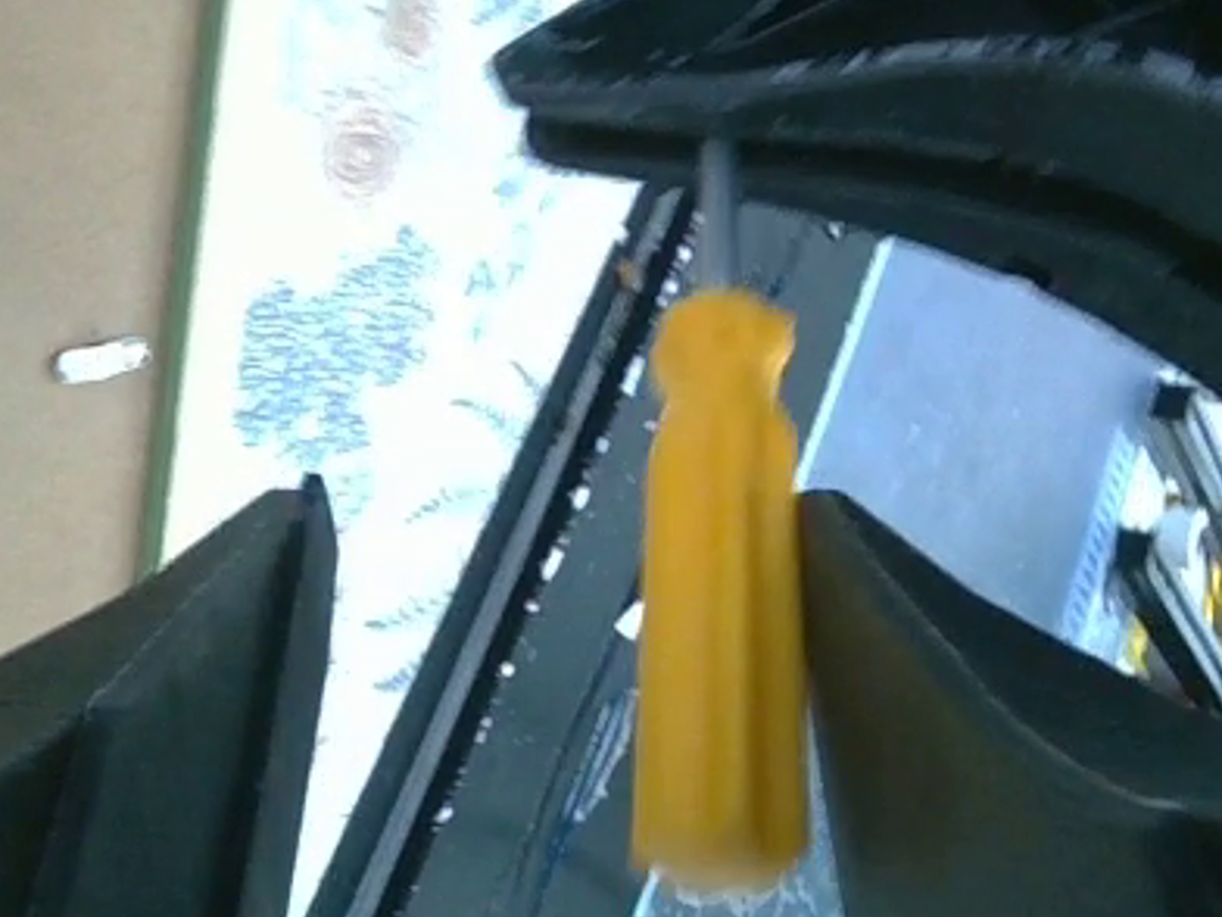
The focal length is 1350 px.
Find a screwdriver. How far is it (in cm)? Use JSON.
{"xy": [724, 796], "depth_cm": 12.5}
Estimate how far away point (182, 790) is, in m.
0.101
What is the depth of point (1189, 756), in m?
0.072
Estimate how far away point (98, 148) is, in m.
0.312
